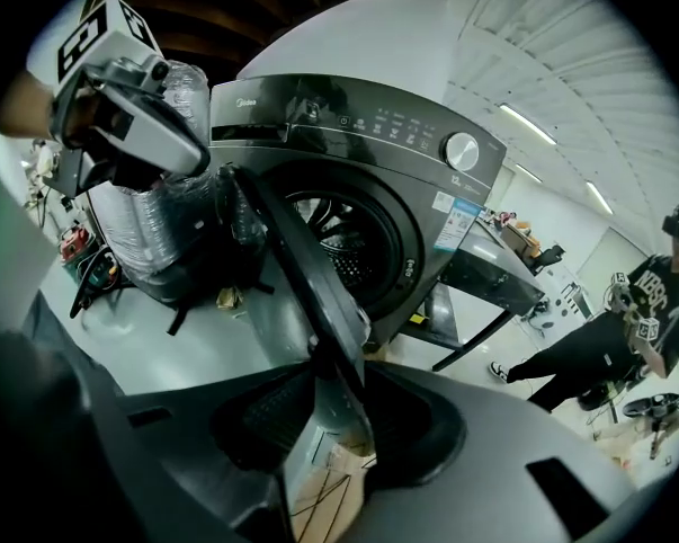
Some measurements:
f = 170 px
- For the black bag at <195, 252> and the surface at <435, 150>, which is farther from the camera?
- The black bag at <195, 252>.
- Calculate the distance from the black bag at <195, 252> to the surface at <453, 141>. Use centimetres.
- Around 101.6 cm.
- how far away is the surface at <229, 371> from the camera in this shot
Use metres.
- Around 0.575 m.
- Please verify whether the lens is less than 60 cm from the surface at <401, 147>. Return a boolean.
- True
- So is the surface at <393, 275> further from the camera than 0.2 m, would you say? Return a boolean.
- True
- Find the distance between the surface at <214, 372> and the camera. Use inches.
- Around 21.8 in.
